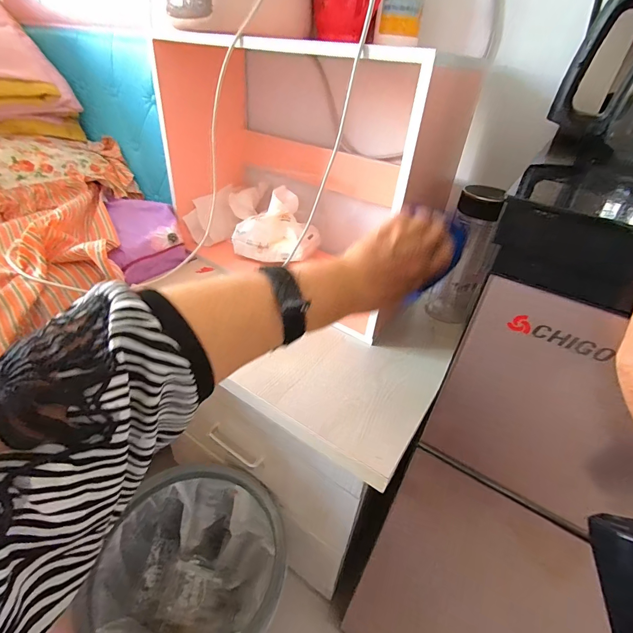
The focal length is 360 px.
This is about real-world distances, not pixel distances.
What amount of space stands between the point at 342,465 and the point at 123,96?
0.784m

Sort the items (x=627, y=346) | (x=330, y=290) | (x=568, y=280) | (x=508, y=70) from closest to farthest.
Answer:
1. (x=627, y=346)
2. (x=568, y=280)
3. (x=330, y=290)
4. (x=508, y=70)

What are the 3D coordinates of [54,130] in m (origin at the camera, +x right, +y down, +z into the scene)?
(-0.531, -0.378, 0.726)

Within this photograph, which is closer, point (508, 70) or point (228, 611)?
point (508, 70)

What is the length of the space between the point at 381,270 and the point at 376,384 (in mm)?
162

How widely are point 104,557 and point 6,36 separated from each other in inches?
34.14

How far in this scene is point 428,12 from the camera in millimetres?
420

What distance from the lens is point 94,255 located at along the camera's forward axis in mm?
459

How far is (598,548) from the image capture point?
210mm

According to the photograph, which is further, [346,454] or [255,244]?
[255,244]

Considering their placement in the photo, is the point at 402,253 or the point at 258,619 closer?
the point at 402,253

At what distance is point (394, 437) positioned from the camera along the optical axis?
363mm

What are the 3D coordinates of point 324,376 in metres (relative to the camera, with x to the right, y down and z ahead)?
(0.009, 0.072, 0.430)

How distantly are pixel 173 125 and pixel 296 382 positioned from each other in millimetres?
438

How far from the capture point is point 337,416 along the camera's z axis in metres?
0.381

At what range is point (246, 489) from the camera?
56.5 centimetres

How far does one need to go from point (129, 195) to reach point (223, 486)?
0.561m

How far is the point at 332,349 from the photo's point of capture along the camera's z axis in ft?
1.554

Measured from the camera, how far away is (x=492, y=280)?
21.1 centimetres

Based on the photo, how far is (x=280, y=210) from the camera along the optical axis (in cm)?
57.6

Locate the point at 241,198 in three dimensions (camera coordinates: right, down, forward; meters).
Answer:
(-0.140, -0.221, 0.670)

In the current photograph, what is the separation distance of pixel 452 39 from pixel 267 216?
33.0 cm

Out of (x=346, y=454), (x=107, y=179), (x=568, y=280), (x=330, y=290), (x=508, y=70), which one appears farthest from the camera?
(x=107, y=179)
